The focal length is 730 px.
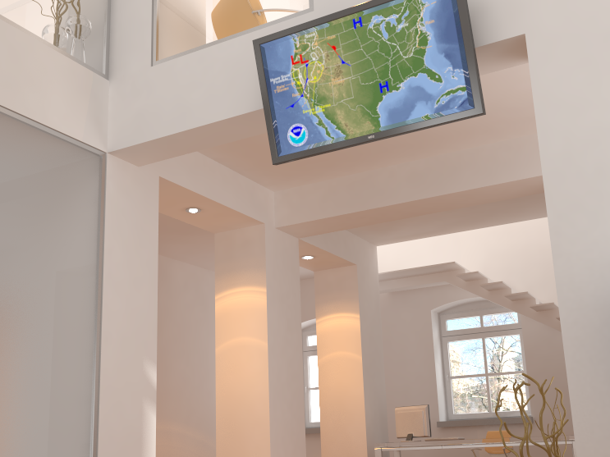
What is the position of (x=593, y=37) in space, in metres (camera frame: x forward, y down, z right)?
(3.96, -1.03, 1.56)

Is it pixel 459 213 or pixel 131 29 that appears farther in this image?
pixel 459 213

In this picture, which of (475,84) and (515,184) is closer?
(475,84)

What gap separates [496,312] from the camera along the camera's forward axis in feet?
34.8

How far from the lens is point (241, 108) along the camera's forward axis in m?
5.05

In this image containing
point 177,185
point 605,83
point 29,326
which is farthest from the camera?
point 177,185

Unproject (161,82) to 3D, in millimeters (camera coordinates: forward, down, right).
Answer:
(5488, -1083, -1066)

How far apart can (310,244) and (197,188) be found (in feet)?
7.03

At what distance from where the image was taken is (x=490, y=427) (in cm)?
992

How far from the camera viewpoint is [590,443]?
3.48m

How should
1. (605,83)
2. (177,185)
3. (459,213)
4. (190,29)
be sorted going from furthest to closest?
1. (459,213)
2. (177,185)
3. (190,29)
4. (605,83)

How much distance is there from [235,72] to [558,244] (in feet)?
8.39

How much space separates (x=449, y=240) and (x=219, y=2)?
21.0 feet

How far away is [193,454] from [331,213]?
4.55m

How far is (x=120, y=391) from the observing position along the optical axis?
5259mm

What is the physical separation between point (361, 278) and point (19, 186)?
5381 millimetres

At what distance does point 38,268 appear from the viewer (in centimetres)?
483

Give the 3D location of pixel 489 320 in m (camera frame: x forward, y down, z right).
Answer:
(12.39, 1.58, 3.17)

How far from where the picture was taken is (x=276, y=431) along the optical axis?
7.00 meters

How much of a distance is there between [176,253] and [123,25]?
15.2 ft

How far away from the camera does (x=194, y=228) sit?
895 centimetres

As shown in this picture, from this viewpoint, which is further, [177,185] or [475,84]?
[177,185]

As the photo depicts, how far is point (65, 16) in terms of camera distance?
5.49 m
